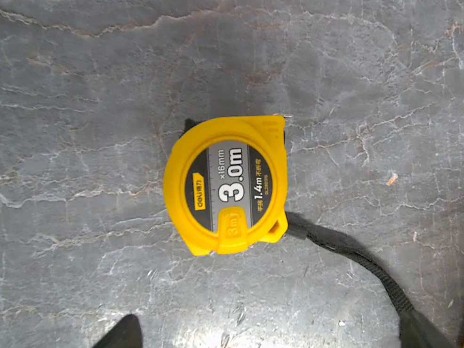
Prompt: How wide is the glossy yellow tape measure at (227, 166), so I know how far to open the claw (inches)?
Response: 2.2 inches

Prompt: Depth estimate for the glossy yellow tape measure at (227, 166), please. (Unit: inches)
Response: 5.6 inches

